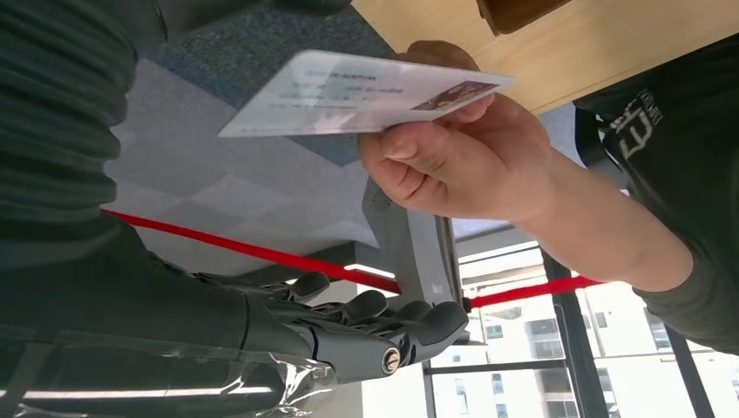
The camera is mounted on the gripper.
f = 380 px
[request] Work out how far the spot at pixel (357, 171) is from the camera's viewpoint. Report lengths in feet.
[reply] 7.6 ft
[request] What is the distance between the camera and the spot at pixel (529, 17) in feet?
[reply] 0.8 ft
[request] Checking: how far is the spot at pixel (274, 271) from the spot at pixel (529, 17) in feet?
[reply] 13.2 ft
[request] Please tell me whether the spot at pixel (274, 271) or the spot at pixel (183, 47) is farther from the camera.
[reply] The spot at pixel (274, 271)
[request] Find the real distance, not the image one, between the spot at pixel (357, 171) and the spot at pixel (183, 47). Report lengths in feet.
[reply] 3.8 ft
